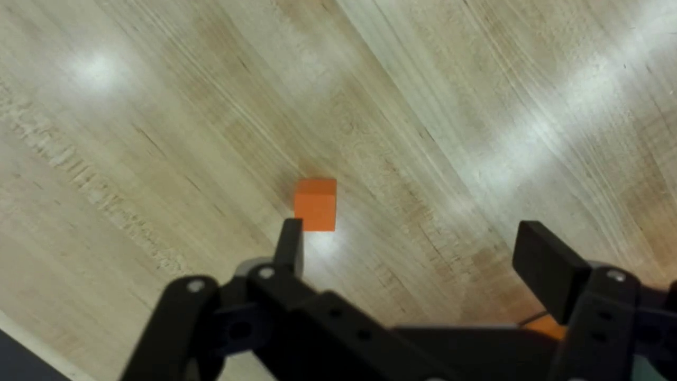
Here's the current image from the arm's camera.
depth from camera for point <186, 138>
~250 millimetres.
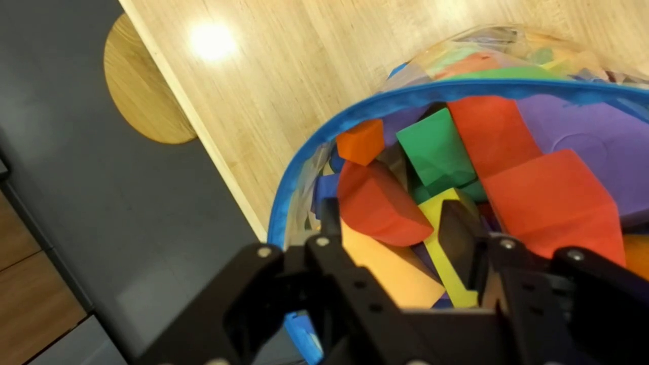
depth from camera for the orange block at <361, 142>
~231 millimetres.
